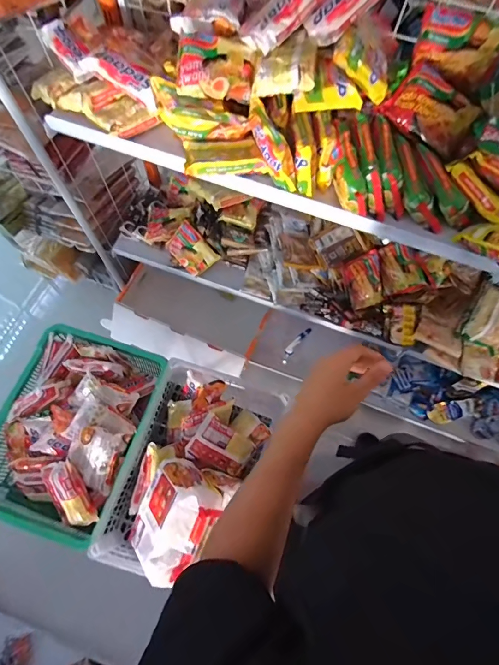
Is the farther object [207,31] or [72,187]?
[72,187]

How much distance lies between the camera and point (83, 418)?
0.775 meters

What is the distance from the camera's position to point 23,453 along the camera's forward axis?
33.01 inches

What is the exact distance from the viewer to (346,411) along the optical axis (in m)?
0.408

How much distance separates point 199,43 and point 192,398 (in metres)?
0.703

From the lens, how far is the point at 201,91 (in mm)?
574

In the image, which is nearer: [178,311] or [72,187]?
[72,187]

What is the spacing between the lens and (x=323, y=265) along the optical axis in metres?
0.922

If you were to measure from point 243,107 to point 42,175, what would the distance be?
562 millimetres

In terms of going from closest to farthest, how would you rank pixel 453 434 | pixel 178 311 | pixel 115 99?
pixel 115 99
pixel 453 434
pixel 178 311

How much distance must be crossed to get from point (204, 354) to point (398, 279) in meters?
0.630

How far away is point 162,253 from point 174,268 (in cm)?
6.1

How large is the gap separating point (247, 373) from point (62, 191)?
2.553ft

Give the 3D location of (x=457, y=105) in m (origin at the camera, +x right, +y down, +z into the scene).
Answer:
(0.333, -0.364, 0.565)

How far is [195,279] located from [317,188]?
1.514ft

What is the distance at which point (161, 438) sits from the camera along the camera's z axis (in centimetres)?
92.6

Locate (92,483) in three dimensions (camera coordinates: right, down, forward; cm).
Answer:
(-34.2, 33.1, 77.0)

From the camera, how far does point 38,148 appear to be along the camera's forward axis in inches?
28.61

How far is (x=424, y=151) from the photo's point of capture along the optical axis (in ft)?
1.904

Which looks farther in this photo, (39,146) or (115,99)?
(39,146)

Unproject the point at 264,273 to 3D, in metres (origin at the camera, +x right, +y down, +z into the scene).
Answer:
(0.043, -0.166, 0.988)

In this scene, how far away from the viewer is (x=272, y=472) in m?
0.381

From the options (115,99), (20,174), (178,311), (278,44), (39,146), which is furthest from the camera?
(178,311)
